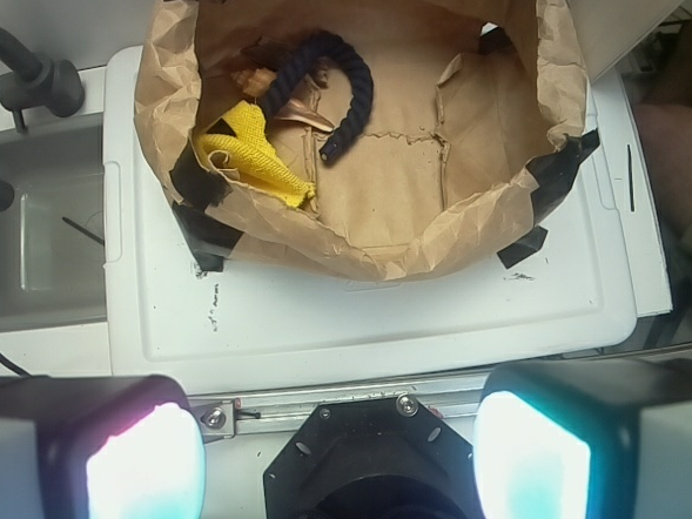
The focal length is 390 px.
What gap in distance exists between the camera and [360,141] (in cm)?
30.0

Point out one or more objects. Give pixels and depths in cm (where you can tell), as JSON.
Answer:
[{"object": "black tap", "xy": [38, 86]}, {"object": "bag", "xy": [378, 228], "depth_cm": 29.1}, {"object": "yellow cloth", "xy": [253, 155]}]

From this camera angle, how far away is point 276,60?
0.295 meters

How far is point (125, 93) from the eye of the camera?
303 mm

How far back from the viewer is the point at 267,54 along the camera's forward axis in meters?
0.292

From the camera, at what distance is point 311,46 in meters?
0.290

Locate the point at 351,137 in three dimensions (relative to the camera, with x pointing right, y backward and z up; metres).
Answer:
(0.005, -0.295, 0.092)

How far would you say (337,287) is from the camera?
0.953 ft

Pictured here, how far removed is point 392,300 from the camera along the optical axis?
291 mm

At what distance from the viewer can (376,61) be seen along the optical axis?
306mm
